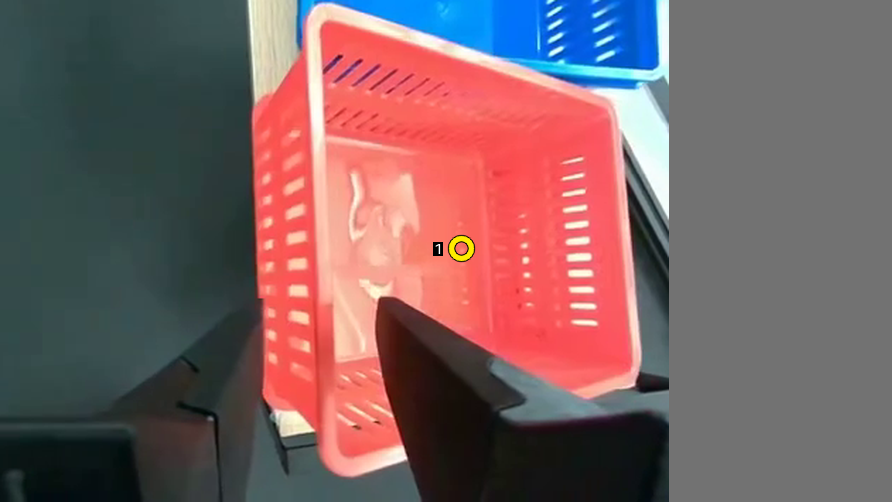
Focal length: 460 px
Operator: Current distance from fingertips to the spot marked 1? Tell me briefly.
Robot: 16.0 centimeters in a straight line.
